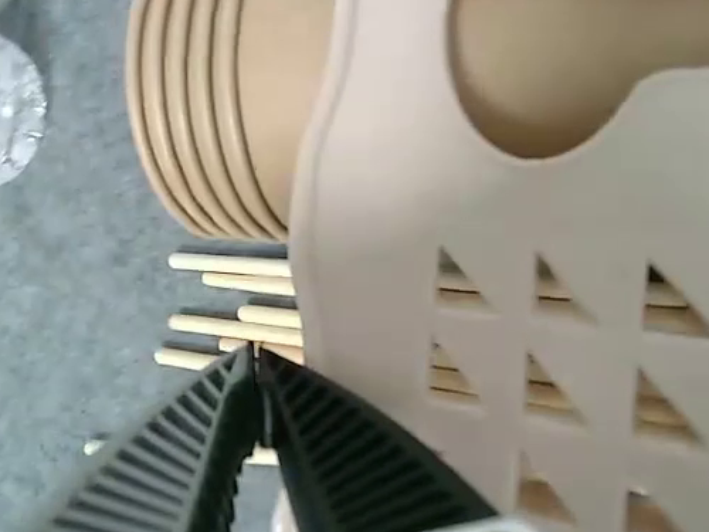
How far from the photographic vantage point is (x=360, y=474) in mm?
92

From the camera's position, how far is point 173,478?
90mm

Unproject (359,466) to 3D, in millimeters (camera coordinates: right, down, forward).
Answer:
(1, 29, 93)

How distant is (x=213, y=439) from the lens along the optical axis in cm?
9.8

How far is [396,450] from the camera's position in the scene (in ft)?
0.316

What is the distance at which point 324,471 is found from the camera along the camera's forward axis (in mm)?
92

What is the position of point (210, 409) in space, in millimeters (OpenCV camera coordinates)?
(-24, 23, 105)

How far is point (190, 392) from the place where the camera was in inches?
4.22

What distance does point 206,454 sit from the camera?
95mm

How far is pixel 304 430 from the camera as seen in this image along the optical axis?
101 mm

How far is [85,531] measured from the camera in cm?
8.1

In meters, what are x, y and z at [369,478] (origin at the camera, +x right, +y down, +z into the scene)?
(0.002, 0.030, 0.091)

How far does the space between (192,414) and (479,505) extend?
0.151 ft

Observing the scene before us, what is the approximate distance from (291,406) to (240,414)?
0.034 feet
